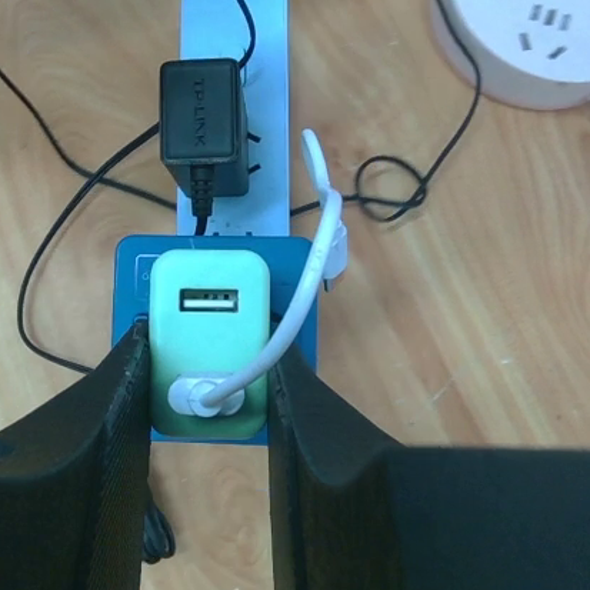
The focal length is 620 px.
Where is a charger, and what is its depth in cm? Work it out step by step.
Position in the image: (205, 120)
Endpoints: (200, 59), (208, 218)
Apparent span = sqrt((208 - 200)^2 + (218 - 59)^2) = 159 px
Physical span ≈ 5.0 cm
Distance = focal length * physical span / apparent span = 620 * 5.0 / 159 = 19.5 cm
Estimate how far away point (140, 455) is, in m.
0.107
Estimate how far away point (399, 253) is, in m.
0.267
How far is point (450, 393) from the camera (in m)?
0.257
